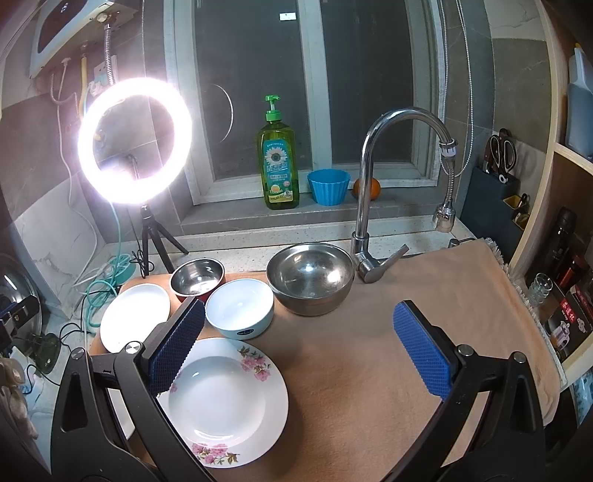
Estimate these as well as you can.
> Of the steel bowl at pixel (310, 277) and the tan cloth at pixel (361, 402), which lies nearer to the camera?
It's the tan cloth.
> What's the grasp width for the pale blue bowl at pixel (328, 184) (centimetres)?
9.2 centimetres wide.
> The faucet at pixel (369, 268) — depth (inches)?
Estimated at 15.8 inches.
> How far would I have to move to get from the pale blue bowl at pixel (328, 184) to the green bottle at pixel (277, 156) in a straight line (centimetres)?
It's about 13.9 centimetres.
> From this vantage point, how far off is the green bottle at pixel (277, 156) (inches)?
Around 19.7 inches.
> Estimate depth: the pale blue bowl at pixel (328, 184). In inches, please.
Roughly 21.1 inches.
